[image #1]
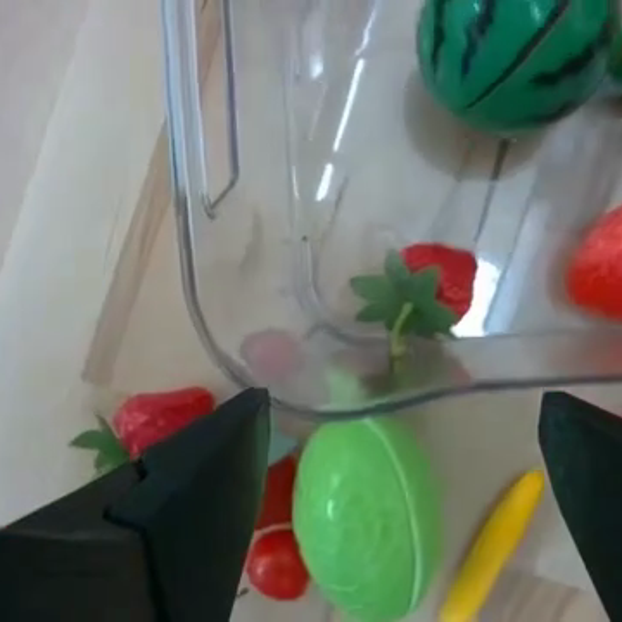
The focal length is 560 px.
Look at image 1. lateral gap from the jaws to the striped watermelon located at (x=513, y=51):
right by 35 mm
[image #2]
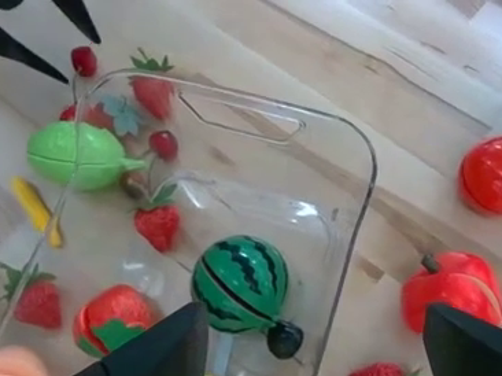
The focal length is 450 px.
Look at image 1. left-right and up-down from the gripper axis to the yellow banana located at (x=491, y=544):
right by 40 mm, down by 96 mm
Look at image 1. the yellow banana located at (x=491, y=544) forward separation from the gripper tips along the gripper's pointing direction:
70 mm
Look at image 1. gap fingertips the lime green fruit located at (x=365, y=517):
80 mm
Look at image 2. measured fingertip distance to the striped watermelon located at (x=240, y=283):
152 mm
